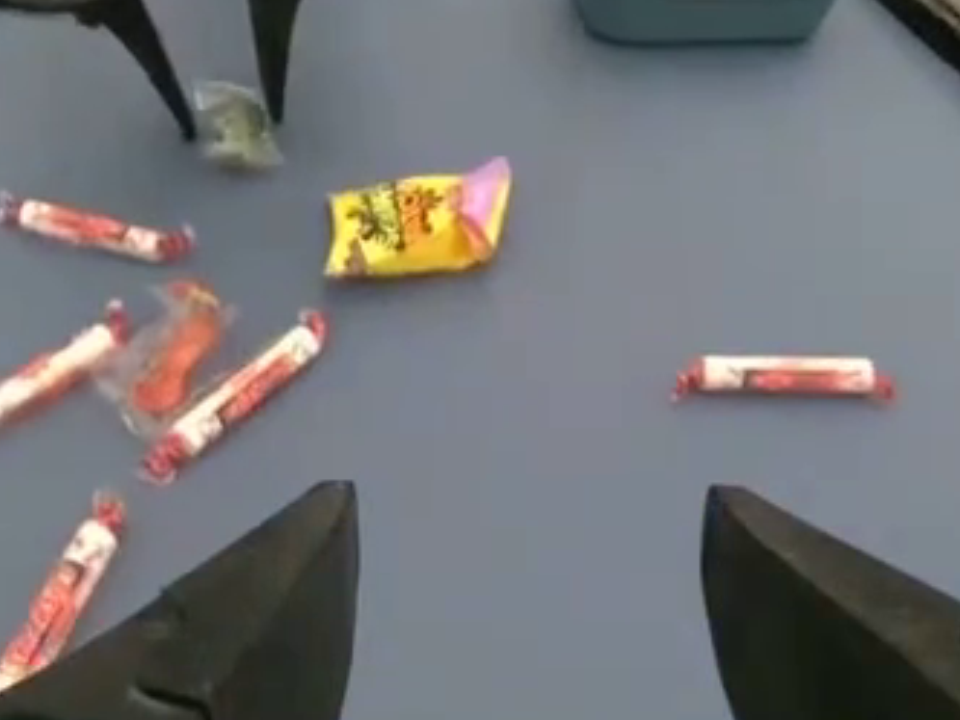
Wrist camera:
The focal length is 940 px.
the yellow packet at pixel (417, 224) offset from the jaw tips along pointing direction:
27.0 centimeters
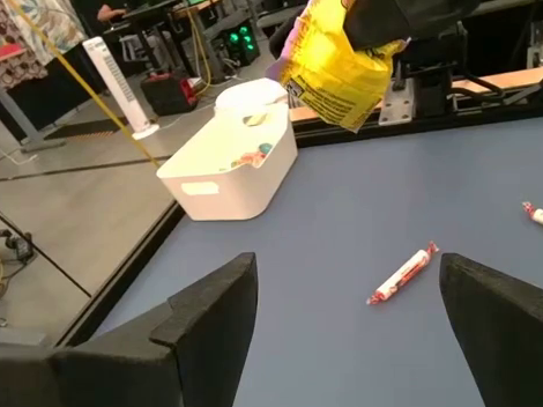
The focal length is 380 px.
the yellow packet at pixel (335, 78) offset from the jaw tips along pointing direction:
7.1 centimeters
